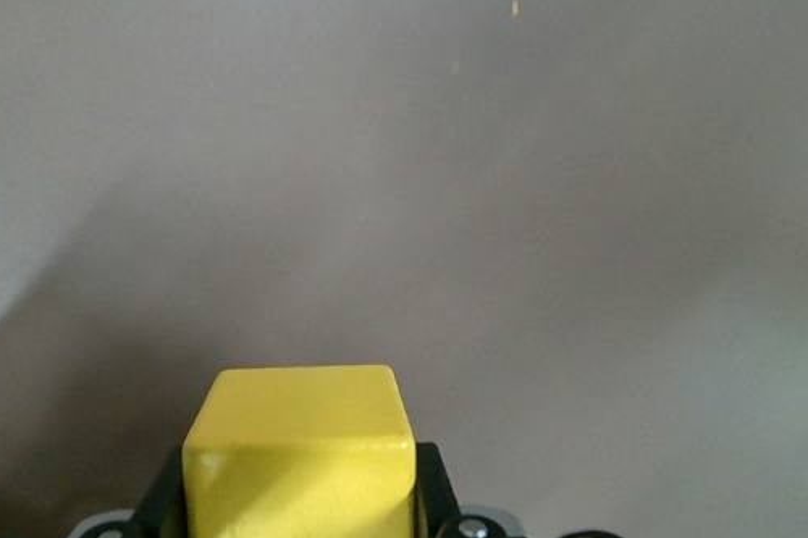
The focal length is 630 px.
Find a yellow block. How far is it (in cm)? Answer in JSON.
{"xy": [298, 453], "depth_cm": 12.9}
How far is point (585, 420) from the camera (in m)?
0.41
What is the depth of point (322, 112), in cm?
33.2
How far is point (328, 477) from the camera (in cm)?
12.9
